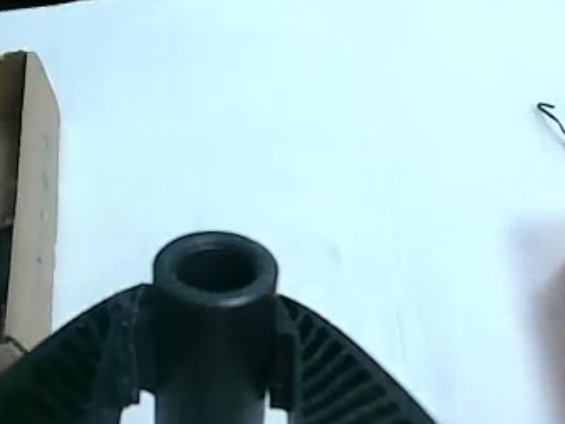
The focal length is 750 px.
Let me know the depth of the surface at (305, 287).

35.8 centimetres

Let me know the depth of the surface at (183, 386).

12.9 centimetres

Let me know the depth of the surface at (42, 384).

10.7 centimetres

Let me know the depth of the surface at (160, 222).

37.8 centimetres

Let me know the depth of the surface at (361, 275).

36.0 centimetres

